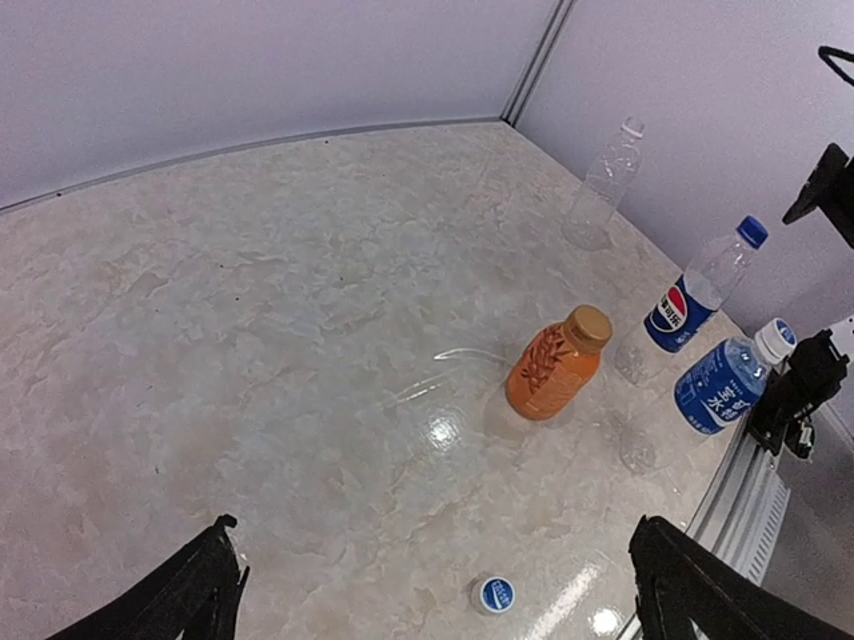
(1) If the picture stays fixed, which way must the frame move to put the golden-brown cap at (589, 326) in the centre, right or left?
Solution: right
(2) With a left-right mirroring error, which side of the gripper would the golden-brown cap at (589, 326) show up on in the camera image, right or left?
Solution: left
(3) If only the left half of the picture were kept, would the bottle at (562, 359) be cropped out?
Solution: yes
